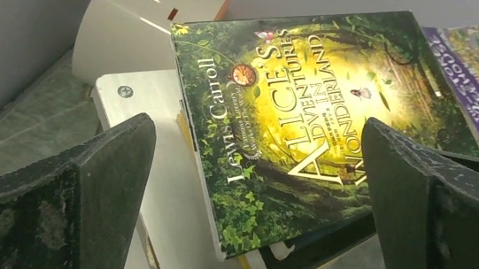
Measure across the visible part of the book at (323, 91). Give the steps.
Actual span ≈ 14.8 cm
Opposite edges: (307, 16), (352, 219)
Apparent span = sqrt((352 - 307)^2 + (219 - 16)^2) = 208 px
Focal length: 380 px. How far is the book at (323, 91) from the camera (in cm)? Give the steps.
Distance from the camera = focal length * actual span / apparent span = 380 * 14.8 / 208 = 27.0 cm
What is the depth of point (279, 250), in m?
0.23
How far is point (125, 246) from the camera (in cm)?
12.1
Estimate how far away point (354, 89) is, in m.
0.28
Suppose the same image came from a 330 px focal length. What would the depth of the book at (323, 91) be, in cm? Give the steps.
Distance from the camera = focal length * actual span / apparent span = 330 * 14.8 / 208 = 23.5 cm
